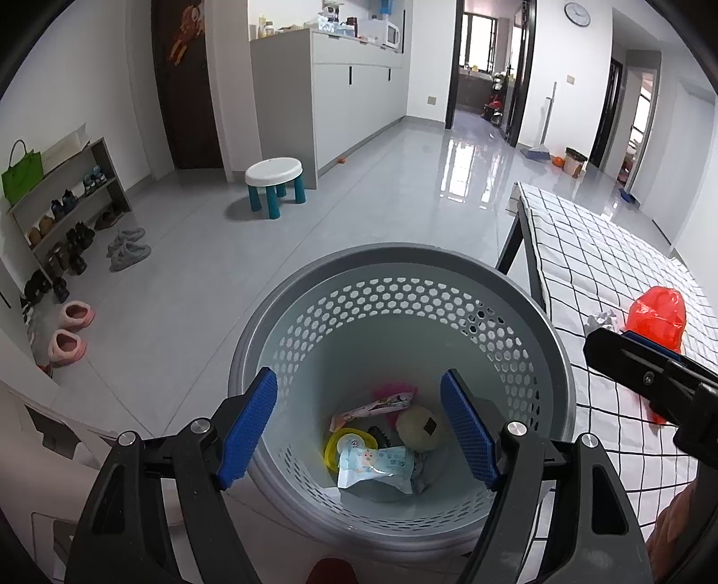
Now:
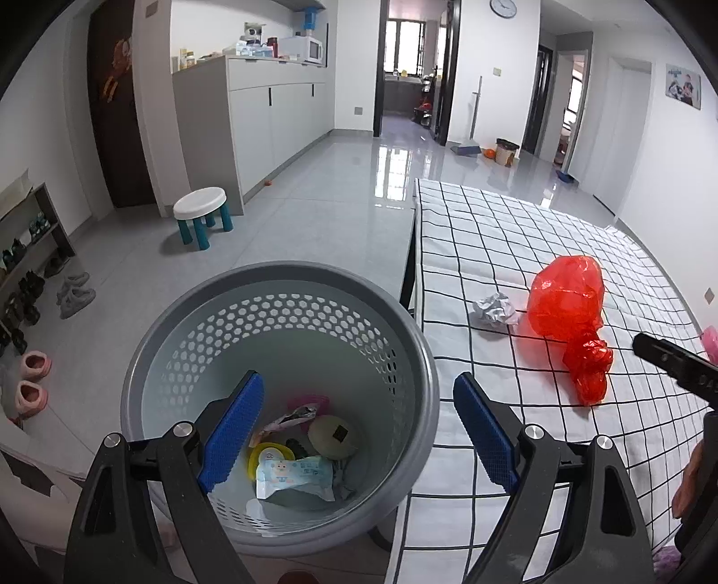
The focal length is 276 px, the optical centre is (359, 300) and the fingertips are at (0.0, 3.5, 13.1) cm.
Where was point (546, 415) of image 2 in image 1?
[632, 426]
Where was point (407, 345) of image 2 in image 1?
[547, 348]
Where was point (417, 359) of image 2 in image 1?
[560, 364]
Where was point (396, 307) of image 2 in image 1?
[536, 308]
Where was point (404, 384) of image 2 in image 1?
[534, 385]
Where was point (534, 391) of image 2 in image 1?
[626, 403]
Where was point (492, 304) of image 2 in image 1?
[605, 320]
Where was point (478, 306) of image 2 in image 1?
[594, 320]
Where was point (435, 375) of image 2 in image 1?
[573, 381]
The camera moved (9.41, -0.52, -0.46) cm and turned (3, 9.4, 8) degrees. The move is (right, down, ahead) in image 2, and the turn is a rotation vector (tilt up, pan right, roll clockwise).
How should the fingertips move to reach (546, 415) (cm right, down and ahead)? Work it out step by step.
Match in image 1: (632, 426)
Lens distortion: too large to triangulate
Depth by eye ≈ 18.7 cm
Right of the camera ≈ 16.5 cm
Down from the camera ≈ 10.1 cm
From the fingertips = (right, down, depth) - fingertips = (16.5, 10.1, 18.7) - (0.0, 3.5, 13.1) = (16.5, 6.6, 5.6) cm
Would closing now pinch that exact spot? no
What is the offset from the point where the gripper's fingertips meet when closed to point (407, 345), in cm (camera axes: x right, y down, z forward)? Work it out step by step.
Match in image 1: (547, 348)
Lens distortion: too large to triangulate
Depth by eye ≈ 22.1 cm
Right of the camera = (x - centre x) · depth / focal length = (407 - 359) · 22.1 / 276 = 3.8 cm
Down from the camera = (y - centre y) · depth / focal length = (345 - 300) · 22.1 / 276 = 3.6 cm
From the fingertips = (right, down, depth) - fingertips = (3.8, 3.6, 22.1) - (0.0, 3.5, 13.1) = (3.8, 0.1, 9.0) cm
Would closing now pinch that exact spot? no
